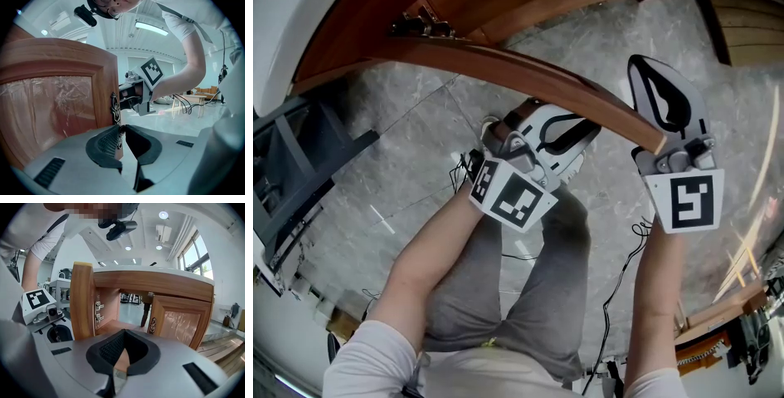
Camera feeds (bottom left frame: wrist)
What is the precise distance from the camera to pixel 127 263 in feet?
25.818

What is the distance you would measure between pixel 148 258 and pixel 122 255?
3369 mm

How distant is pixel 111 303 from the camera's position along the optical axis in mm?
497

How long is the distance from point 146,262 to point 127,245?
3186 mm

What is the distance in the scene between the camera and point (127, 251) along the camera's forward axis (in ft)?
21.363

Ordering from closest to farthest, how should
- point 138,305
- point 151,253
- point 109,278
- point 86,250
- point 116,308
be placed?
point 109,278
point 116,308
point 138,305
point 86,250
point 151,253

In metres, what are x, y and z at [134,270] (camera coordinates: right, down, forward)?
(0.048, -0.120, 0.232)

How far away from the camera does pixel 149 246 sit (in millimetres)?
5205

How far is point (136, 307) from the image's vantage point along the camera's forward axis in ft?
6.644

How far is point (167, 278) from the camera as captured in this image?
0.628ft

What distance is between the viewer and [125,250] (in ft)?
21.529

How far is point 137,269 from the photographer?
8.97 inches

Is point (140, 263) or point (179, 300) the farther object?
point (140, 263)

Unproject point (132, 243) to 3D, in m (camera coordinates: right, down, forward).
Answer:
(1.135, -6.390, 5.428)

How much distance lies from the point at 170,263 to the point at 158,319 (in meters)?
8.075

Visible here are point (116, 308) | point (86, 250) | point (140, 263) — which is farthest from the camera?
point (140, 263)

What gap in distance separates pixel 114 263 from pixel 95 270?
32.481 feet

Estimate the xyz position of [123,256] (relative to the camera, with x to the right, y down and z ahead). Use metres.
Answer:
(0.102, -5.742, 6.873)

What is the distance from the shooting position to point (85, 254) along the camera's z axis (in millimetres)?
3292

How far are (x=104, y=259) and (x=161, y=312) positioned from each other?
403.66 inches

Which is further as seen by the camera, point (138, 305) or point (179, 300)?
point (138, 305)

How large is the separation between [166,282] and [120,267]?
0.645 feet

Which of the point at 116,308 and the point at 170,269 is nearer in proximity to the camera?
the point at 170,269
